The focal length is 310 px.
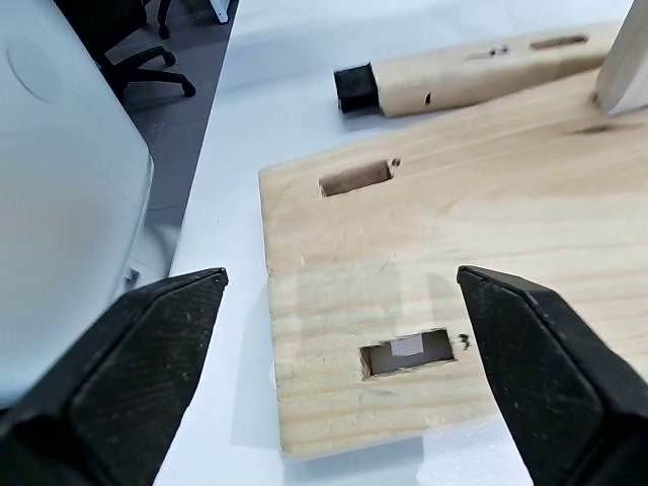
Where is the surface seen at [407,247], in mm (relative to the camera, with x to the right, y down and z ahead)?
(31, -5, 136)

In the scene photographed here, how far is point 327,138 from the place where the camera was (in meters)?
0.227

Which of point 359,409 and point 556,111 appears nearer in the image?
point 359,409

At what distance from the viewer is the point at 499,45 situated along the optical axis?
18.5 cm

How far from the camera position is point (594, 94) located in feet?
0.524

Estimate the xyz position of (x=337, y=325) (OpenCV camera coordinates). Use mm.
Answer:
(0, 28, 126)

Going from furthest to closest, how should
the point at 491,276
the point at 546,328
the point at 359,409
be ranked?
the point at 359,409
the point at 491,276
the point at 546,328

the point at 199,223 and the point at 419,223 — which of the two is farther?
the point at 199,223

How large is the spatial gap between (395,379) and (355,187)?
0.334ft

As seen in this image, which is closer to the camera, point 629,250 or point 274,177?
point 629,250

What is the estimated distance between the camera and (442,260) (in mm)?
131

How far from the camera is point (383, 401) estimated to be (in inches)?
4.40

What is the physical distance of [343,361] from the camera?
12.0 centimetres

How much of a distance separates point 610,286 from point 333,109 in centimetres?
20.6

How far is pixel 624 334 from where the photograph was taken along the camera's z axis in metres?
0.108

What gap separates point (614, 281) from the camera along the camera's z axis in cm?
11.6

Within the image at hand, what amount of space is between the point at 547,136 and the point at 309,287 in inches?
5.54

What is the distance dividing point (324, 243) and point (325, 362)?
5.4 centimetres

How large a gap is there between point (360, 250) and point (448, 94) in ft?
0.420

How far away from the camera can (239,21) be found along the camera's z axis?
13.13 inches

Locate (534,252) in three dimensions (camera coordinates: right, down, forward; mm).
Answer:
(81, -2, 127)

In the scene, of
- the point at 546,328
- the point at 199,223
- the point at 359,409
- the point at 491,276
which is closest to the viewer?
the point at 546,328

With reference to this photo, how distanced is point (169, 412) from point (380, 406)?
0.070 meters
